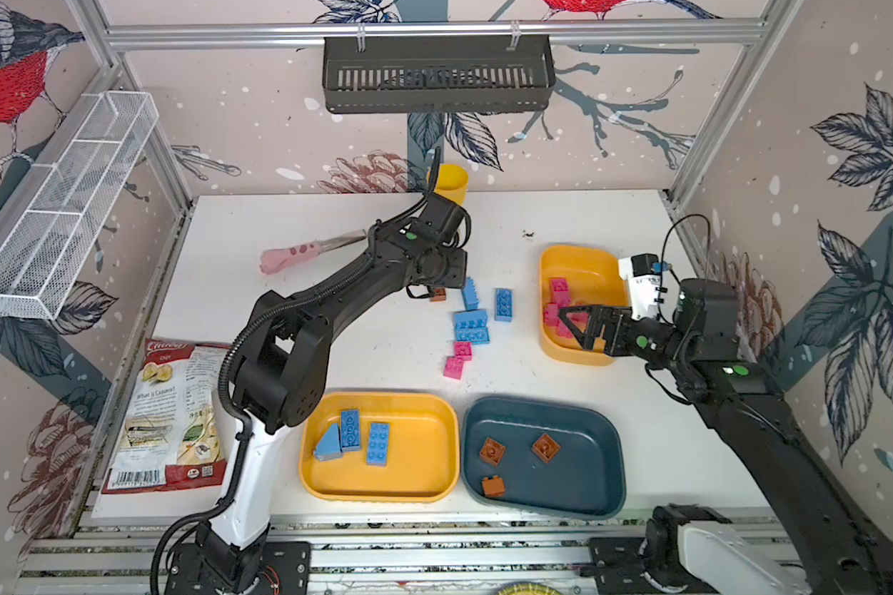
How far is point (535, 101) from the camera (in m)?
0.946
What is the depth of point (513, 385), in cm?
93.8
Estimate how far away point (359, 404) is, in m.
0.884
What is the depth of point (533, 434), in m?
0.859
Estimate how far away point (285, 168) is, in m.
1.237
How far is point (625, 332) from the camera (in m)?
0.719
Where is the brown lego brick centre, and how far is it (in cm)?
(545, 446), 84.5 cm
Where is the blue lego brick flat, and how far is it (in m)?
(378, 437), 0.861 m
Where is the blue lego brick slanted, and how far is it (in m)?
(329, 446), 0.838 m
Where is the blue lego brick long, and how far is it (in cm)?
(350, 438), 85.2 cm
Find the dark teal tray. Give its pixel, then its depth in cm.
(587, 476), 81.9 cm
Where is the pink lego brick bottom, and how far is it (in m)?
(452, 368), 0.943 m
